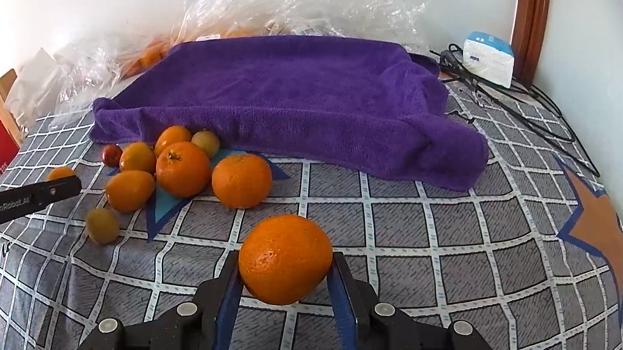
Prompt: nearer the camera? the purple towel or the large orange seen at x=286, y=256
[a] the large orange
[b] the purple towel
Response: a

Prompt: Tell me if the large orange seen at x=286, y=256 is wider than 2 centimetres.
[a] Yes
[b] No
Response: a

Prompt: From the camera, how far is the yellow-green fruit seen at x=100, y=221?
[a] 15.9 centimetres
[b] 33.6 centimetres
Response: a

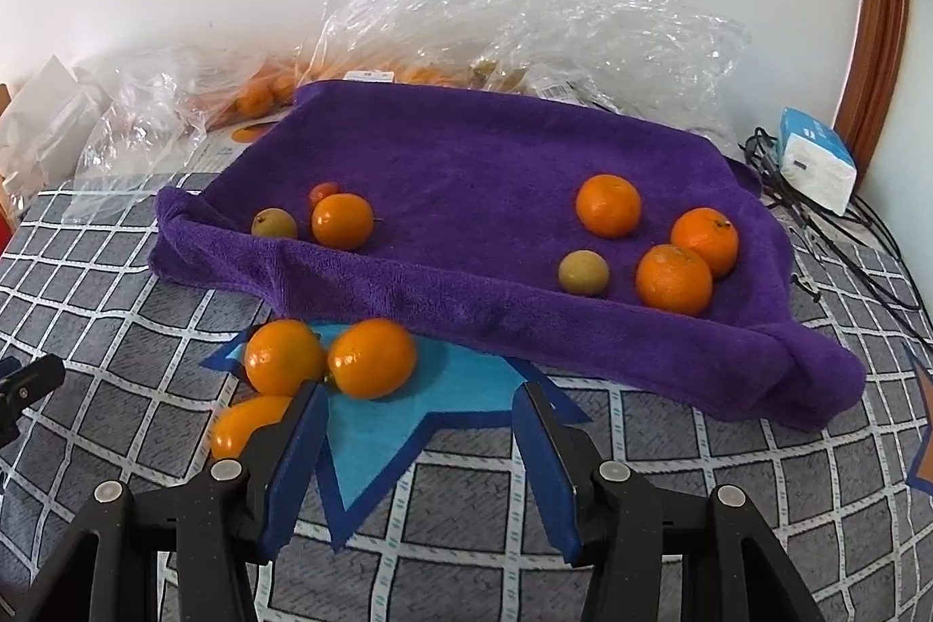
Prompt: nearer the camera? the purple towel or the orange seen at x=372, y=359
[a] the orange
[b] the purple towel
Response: a

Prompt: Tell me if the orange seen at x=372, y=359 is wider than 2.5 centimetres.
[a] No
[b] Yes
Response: b

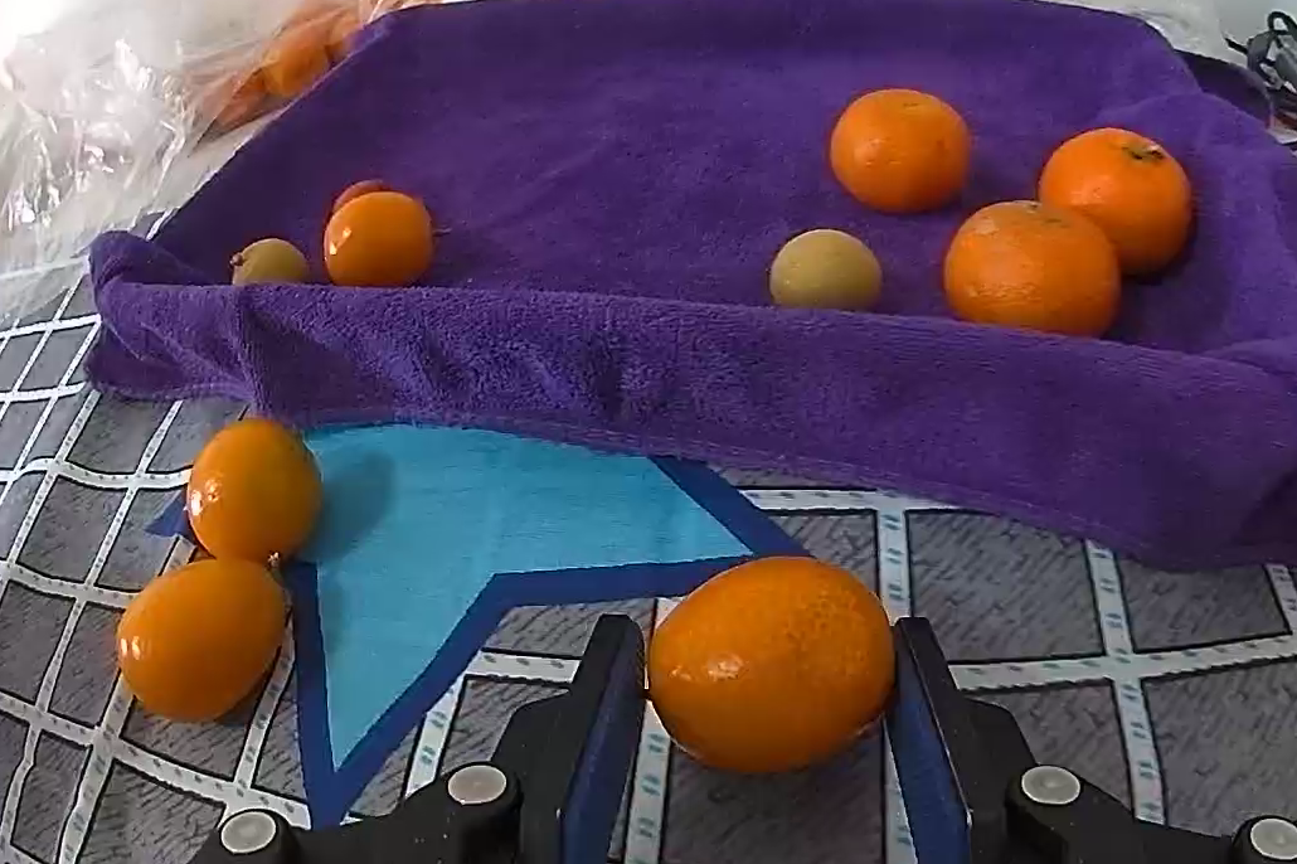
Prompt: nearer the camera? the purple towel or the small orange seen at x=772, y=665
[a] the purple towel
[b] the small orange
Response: b

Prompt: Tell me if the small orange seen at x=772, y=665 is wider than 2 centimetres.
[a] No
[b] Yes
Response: b

